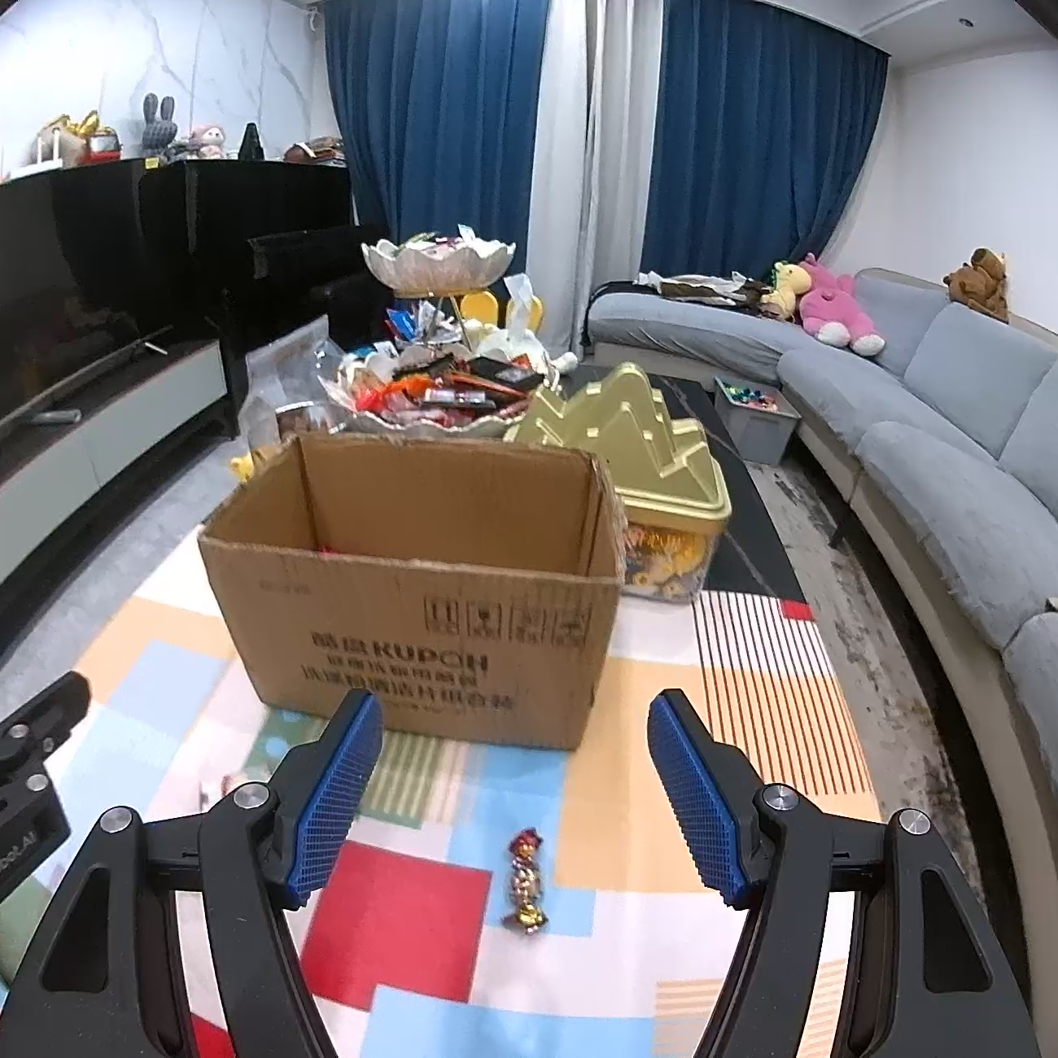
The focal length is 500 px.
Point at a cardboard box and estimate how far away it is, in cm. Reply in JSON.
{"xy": [451, 578], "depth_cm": 23.4}
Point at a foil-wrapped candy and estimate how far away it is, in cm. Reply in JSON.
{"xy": [528, 916], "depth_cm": 22.6}
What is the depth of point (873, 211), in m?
1.72
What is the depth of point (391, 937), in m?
0.22
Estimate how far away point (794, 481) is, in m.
1.54
